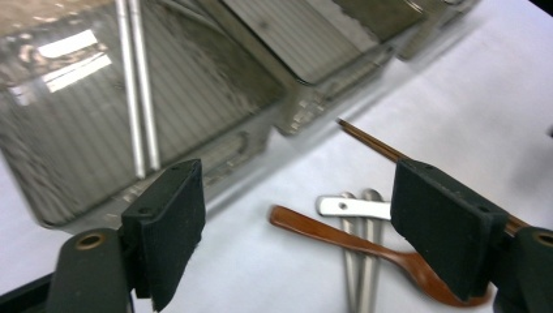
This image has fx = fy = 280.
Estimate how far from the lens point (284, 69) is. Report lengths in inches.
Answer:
About 8 inches.
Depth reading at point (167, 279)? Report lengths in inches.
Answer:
About 3 inches.
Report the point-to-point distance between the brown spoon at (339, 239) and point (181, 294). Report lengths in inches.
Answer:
About 5 inches.
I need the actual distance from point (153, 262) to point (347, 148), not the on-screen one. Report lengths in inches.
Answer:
About 9 inches.
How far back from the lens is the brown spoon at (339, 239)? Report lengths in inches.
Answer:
About 9 inches.
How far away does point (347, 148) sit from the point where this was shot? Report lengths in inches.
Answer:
About 11 inches.
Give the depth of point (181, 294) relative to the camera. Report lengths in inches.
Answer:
About 8 inches.
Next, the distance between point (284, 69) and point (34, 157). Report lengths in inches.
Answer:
About 7 inches.
